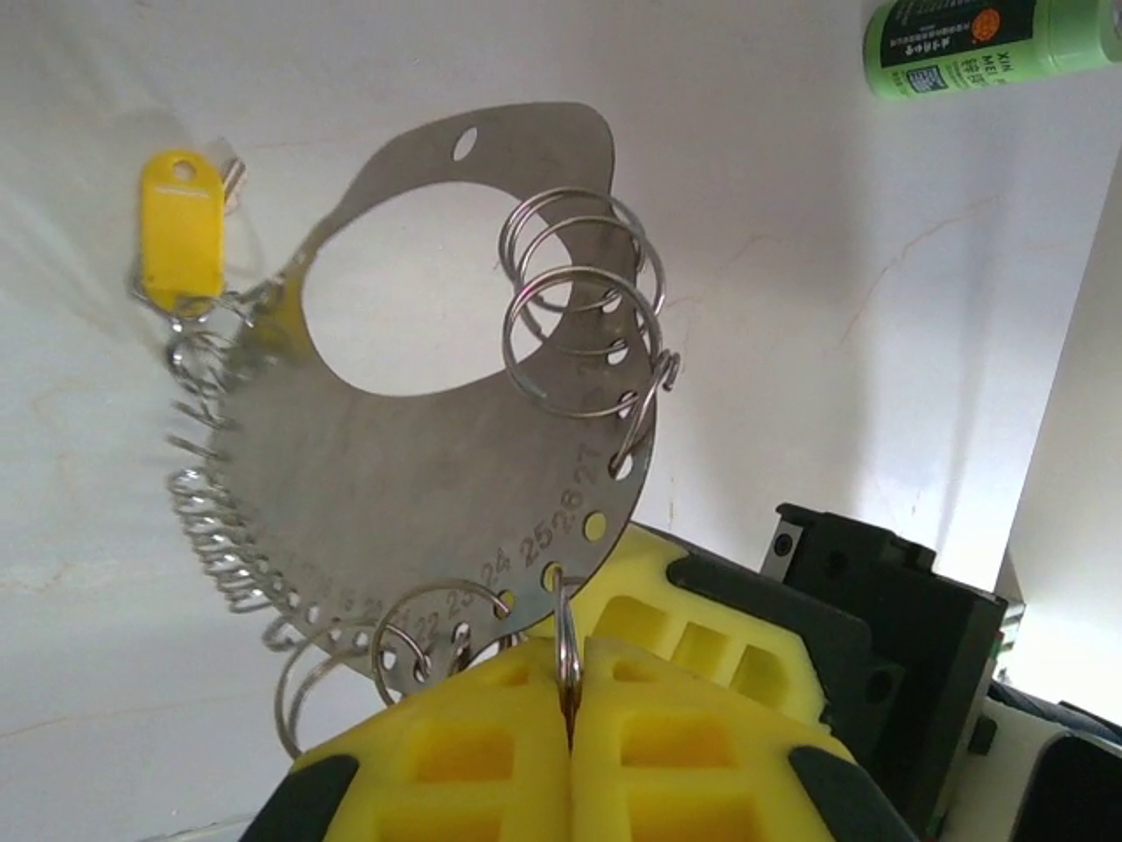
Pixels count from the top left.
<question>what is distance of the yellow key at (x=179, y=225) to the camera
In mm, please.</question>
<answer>206 millimeters</answer>
